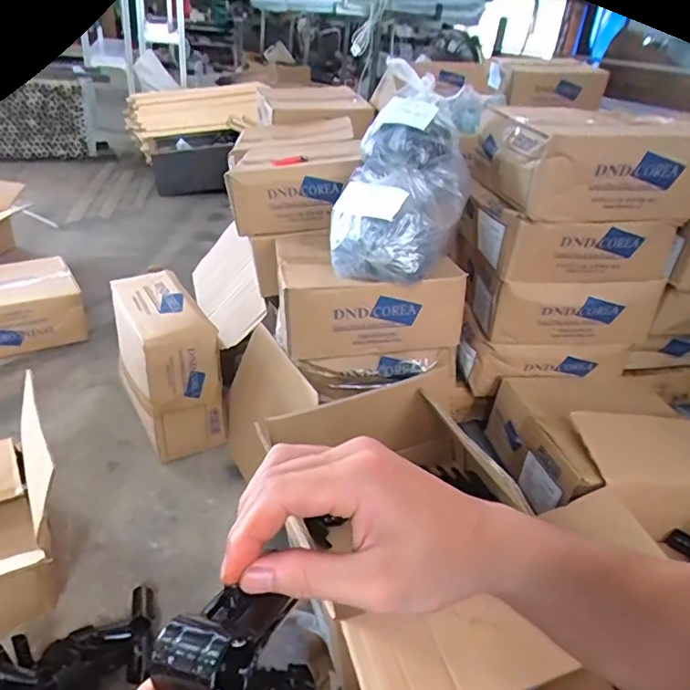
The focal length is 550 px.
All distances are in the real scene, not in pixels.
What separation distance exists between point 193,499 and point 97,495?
17.9 cm

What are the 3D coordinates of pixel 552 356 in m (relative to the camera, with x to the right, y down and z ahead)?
(0.408, 0.022, 1.073)

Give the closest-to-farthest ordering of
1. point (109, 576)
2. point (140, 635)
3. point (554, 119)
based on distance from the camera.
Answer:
point (140, 635)
point (109, 576)
point (554, 119)

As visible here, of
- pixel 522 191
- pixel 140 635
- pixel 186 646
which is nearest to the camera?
pixel 186 646

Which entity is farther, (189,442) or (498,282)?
(189,442)

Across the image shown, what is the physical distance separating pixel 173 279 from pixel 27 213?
1.737 m

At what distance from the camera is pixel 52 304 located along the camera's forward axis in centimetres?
142.3

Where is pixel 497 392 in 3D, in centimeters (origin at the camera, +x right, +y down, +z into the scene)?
(31.4, 9.6, 112.2)

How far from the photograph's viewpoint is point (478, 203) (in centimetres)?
108.7

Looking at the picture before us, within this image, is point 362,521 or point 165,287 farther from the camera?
point 165,287

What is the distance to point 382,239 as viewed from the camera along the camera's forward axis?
0.912 m

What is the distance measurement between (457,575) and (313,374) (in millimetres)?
779

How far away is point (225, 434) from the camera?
116.8cm

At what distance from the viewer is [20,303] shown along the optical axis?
4.543 ft

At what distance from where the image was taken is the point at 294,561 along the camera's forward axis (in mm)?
255

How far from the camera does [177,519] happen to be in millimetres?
1001

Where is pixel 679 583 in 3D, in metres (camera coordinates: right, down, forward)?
(0.187, 0.134, 0.306)

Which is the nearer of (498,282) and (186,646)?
(186,646)

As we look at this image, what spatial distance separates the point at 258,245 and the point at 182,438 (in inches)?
17.30

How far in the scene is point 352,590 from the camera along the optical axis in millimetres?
250

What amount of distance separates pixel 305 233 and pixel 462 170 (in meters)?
0.363

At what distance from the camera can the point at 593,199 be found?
91.3cm

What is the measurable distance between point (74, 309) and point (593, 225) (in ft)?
4.208
